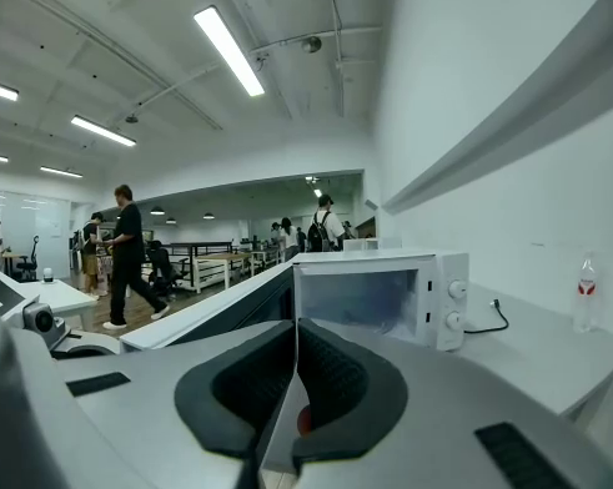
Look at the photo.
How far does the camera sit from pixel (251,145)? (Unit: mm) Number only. 3087
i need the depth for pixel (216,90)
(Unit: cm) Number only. 213.8
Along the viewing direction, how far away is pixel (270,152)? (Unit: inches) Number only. 119.3
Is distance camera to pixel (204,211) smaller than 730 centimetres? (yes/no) Yes.
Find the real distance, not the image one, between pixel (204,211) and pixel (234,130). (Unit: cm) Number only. 241.3
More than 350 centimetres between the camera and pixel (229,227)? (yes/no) Yes.
